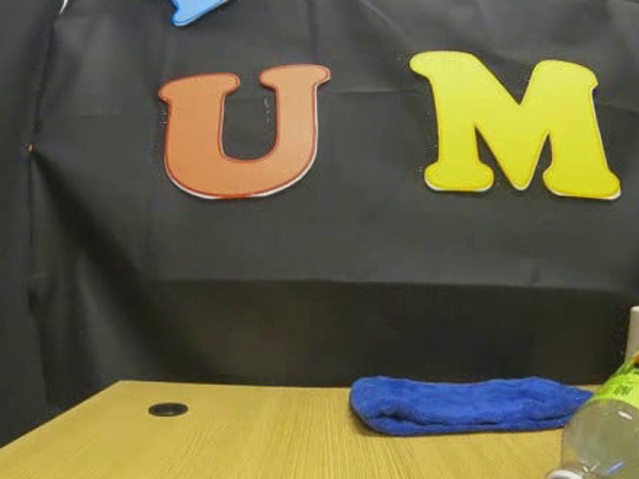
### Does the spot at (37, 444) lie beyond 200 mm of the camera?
yep

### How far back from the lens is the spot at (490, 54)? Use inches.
28.6 in

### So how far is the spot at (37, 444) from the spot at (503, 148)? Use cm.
79.2 cm

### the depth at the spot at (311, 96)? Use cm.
77.3 cm

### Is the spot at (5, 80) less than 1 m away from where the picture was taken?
yep

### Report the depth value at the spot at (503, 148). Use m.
0.699 m

